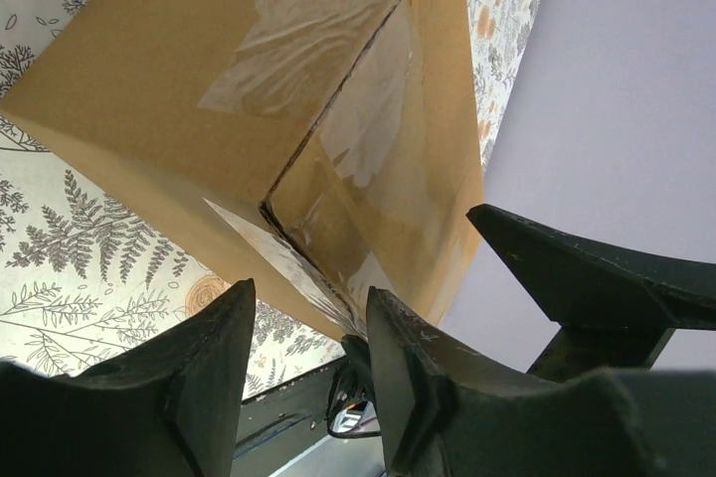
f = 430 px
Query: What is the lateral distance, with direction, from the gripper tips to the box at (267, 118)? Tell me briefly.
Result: 12 mm to the left, approximately.
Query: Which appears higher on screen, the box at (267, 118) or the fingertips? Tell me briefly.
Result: In the frame, the box at (267, 118) appears higher than the fingertips.
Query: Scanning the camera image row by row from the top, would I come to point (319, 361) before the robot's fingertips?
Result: No.
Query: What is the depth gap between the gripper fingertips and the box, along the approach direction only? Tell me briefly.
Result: Around 15 mm forward.
